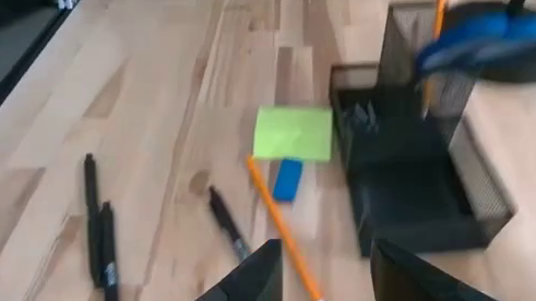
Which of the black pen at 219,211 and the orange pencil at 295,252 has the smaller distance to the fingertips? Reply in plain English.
The orange pencil, it's closer.
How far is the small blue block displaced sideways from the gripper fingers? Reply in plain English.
Estimate: 1.9cm left.
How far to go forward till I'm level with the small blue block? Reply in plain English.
The small blue block is 20.8cm ahead.
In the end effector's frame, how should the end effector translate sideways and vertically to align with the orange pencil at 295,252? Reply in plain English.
The gripper should go 1.2cm left and 8.8cm down.
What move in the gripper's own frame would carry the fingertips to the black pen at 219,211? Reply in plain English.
You'd move 7.7cm left, 6.6cm down and 18.4cm forward.
